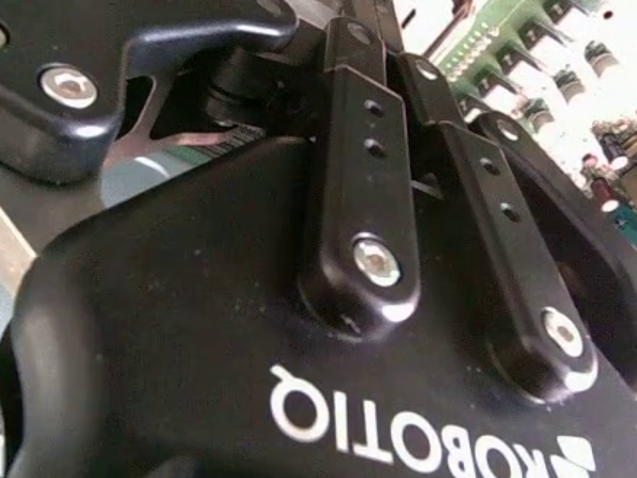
Estimate depth: the surface at column 58, row 69. Reply in plain English.
Maybe 7 cm.
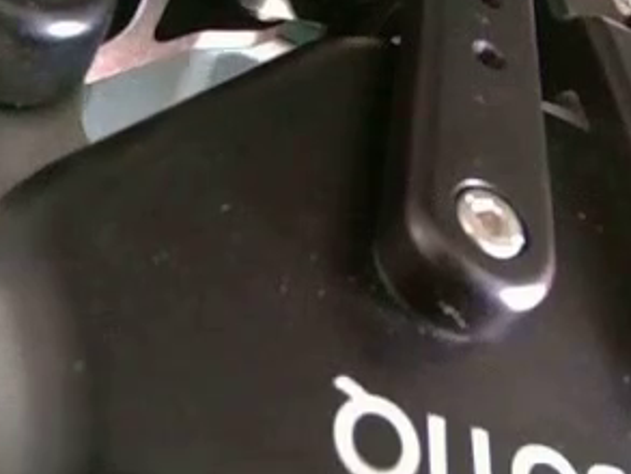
Estimate depth: the surface at column 360, row 179. Reply in plain English.
Maybe 7 cm.
